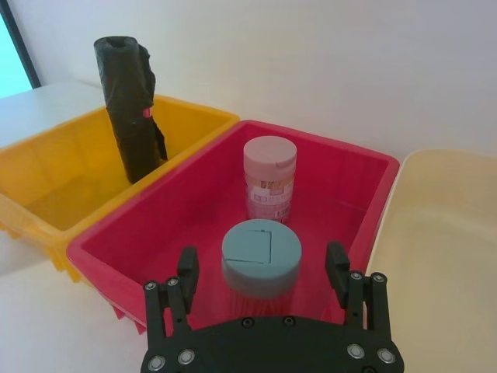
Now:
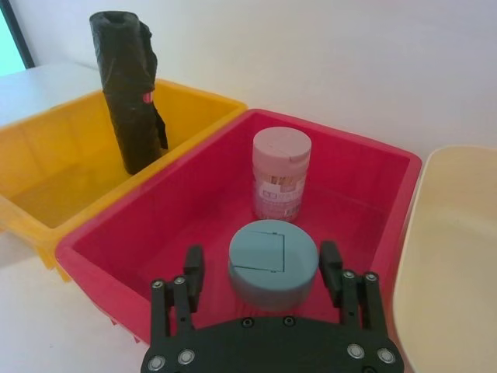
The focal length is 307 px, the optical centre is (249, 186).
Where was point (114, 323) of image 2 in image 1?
[120, 317]
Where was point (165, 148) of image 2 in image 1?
[164, 158]
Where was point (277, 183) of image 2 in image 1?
[266, 187]
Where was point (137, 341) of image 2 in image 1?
[140, 333]
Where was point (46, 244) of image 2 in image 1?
[58, 245]
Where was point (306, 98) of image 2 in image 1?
[295, 108]
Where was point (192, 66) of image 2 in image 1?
[189, 81]
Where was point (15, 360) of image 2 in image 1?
[32, 351]
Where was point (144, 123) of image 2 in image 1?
[144, 136]
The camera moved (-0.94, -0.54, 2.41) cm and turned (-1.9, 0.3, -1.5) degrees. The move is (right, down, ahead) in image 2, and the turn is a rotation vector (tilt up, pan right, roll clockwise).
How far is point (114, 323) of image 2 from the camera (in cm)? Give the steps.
Match in image 1: (120, 317)
Lens distortion: small
With the camera's turn undone = (120, 317) rotated by (1.9, -0.3, 1.5) degrees = (117, 302)
Parallax in y = 302 - 323 = -21 px
Pixels from centre = 302 - 186 = 116 px
Depth = (focal length * move down - pixels from centre * move ahead) / parallax = (307 * (-0.54) - 116 * 2.41) / (-21) = (-165.78 - 279.56) / (-21) = -445.34 / (-21) = 21.2 cm
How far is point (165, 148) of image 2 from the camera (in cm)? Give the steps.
Match in image 1: (164, 158)
Lens distortion: small
With the camera's turn undone = (164, 158) rotated by (1.9, -0.3, 1.5) degrees = (163, 145)
Parallax in y = 145 - 148 = -3 px, too small to triangulate
Depth ~ 38.3 cm
